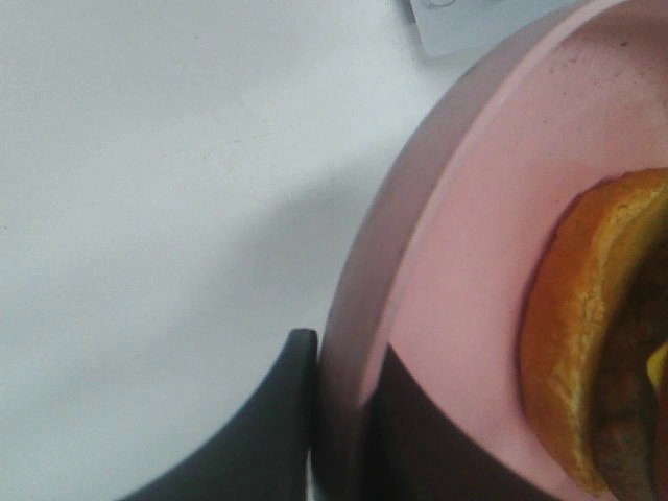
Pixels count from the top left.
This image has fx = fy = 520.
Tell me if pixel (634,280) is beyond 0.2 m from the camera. No.
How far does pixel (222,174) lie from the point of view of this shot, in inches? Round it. The camera is 12 in from pixel (222,174).
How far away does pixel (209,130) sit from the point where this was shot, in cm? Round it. I'd estimate 29 cm.
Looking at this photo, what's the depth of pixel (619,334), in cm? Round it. Close to 14 cm.
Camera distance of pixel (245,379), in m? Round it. 0.31 m or so.
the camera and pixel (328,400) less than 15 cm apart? Yes.
